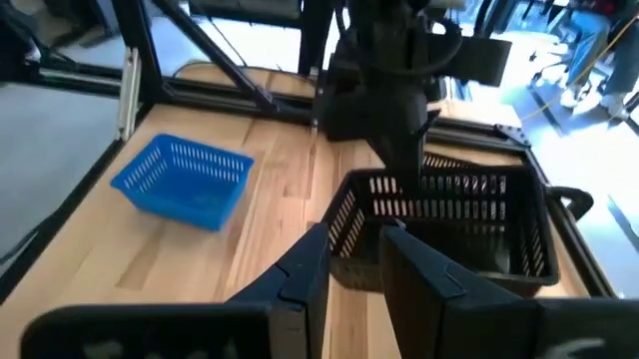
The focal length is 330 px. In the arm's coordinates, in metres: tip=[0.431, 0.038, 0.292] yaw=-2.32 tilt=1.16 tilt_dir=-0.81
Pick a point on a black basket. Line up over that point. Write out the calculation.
Black basket: pixel (475, 213)
Going straight down, the gripper lands: below the image
Error right in the image ≈ 0.152 m
Error up in the image ≈ 0.133 m
Image right, in the arm's axes = (cos(yaw), sin(yaw)) = (cos(-2.32), sin(-2.32)) = (-0.681, -0.732)
Image up, in the arm's axes = (-sin(yaw), cos(yaw)) = (0.732, -0.681)
Move = error right * image right + error up * image up = 0.152 * (-0.681, -0.732) + 0.133 * (0.732, -0.681) = (-0.006, -0.202) m
Goal = tip + move = (0.431, 0.038) + (-0.006, -0.202) = (0.425, -0.164) m
Distance to move = sqrt((-0.006)^2 + (-0.202)^2) = 0.202 m
Already lined up (within 0.02 m)? 0.202 >= 0.02, so no
